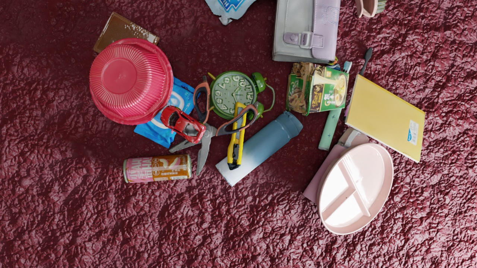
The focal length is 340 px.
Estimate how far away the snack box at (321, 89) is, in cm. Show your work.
Opposite edges: (287, 88), (347, 88)
True size parallel to the image plane ~ 13.7 cm
Apparent size = 347 - 287 = 60 px
Depth = focal length * true size / apparent size = 340 * 13.7 / 60 = 77.6 cm
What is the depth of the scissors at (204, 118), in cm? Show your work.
Opposite edges: (196, 173), (258, 113)
True size parallel to the image plane ~ 19.0 cm
Apparent size = sqrt((258 - 196)**2 + (173 - 113)**2) = 86 px
Depth = focal length * true size / apparent size = 340 * 19.0 / 86 = 75.1 cm
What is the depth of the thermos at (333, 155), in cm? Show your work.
Opposite edges: (360, 132), (305, 197)
True size parallel to the image plane ~ 20.0 cm
Apparent size = sqrt((360 - 305)**2 + (197 - 132)**2) = 85 px
Depth = focal length * true size / apparent size = 340 * 20.0 / 85 = 80.0 cm
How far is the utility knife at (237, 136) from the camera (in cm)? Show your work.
Opposite edges: (240, 102), (232, 170)
True size parallel to the image plane ~ 14.9 cm
Apparent size = sqrt((240 - 232)**2 + (170 - 102)**2) = 68 px
Depth = focal length * true size / apparent size = 340 * 14.9 / 68 = 74.5 cm
